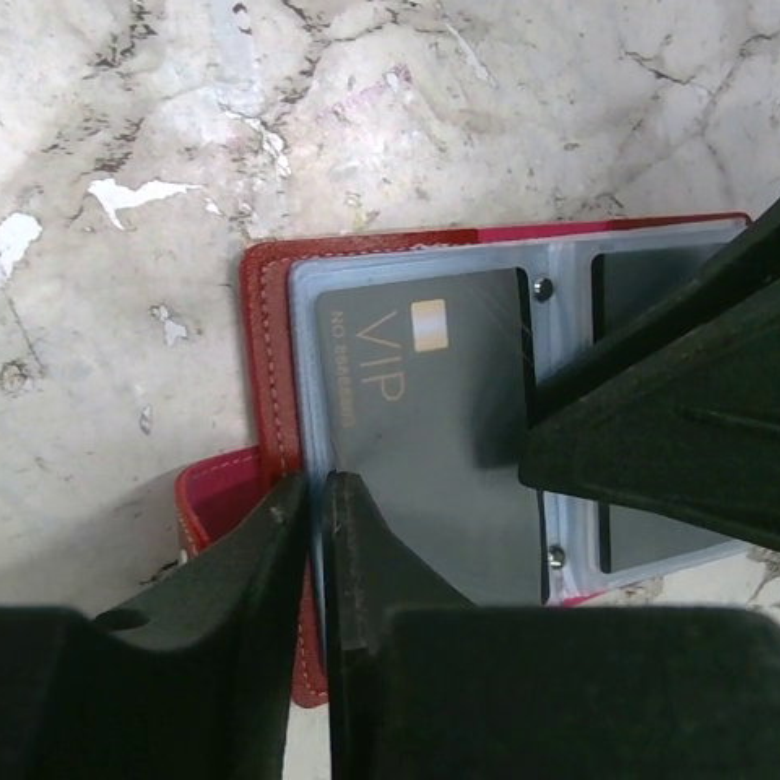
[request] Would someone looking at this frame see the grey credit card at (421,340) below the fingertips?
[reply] No
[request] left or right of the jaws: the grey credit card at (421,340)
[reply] Right!
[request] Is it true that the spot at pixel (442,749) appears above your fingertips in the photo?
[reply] No
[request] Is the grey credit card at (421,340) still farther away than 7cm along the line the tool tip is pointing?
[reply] no
